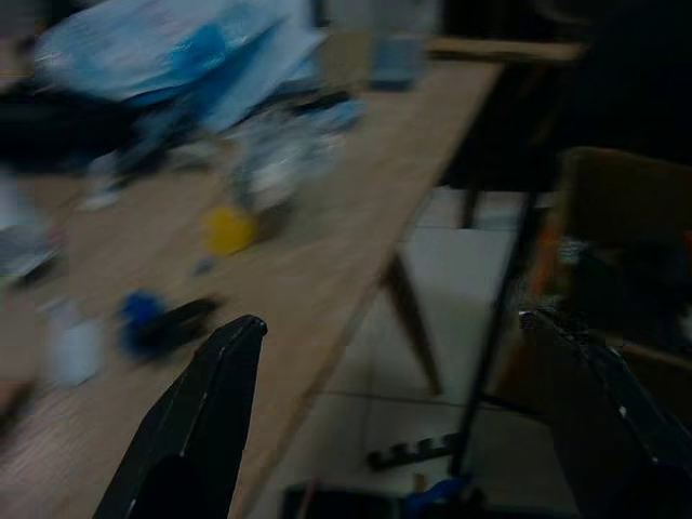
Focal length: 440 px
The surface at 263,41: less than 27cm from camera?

nope

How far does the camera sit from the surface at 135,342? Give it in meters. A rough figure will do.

0.21m

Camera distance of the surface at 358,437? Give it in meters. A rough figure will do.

0.92m

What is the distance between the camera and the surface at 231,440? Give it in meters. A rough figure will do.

0.08m

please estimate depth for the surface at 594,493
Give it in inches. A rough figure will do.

3in

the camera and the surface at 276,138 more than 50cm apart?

nope

